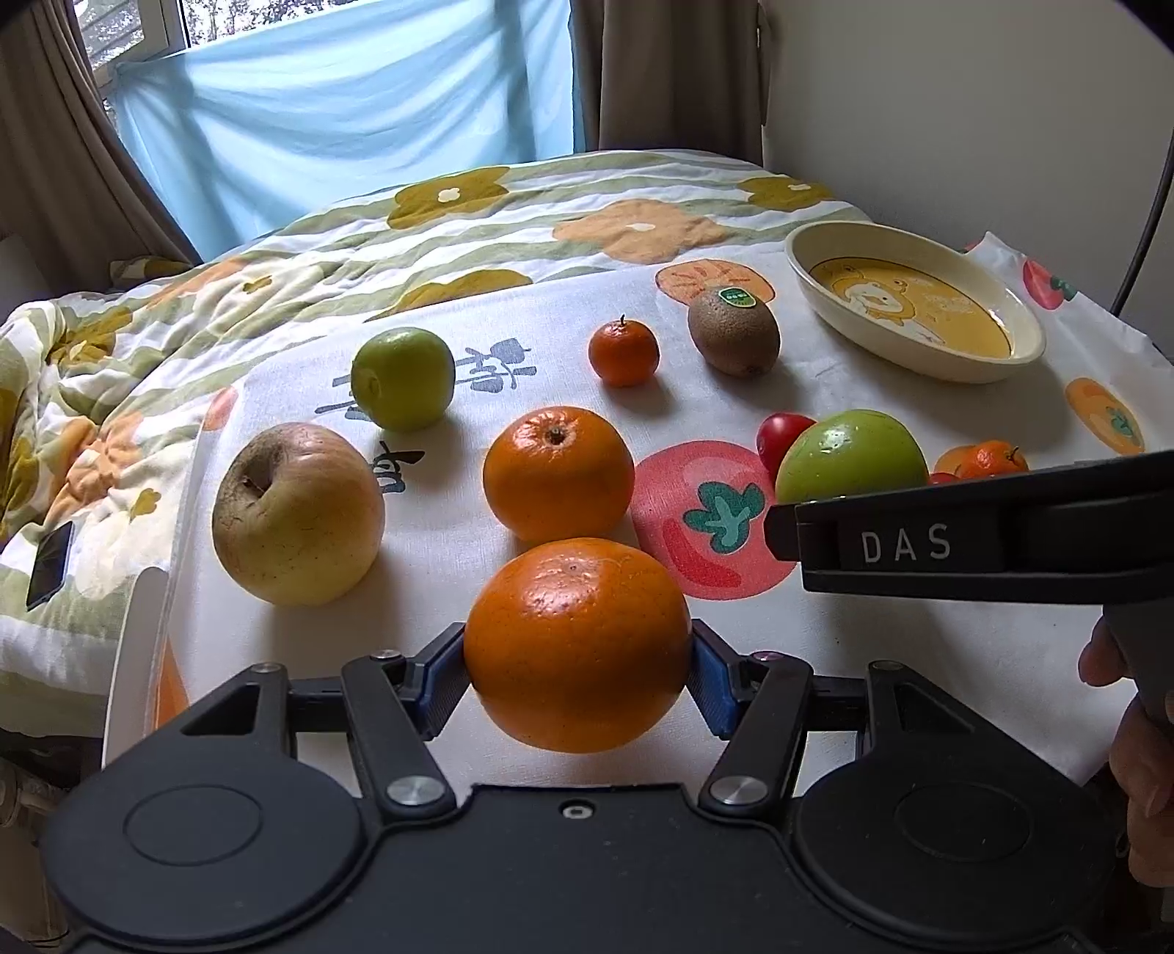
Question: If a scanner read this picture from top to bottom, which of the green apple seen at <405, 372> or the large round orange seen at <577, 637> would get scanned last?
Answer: the large round orange

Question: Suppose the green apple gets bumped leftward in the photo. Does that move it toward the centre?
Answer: no

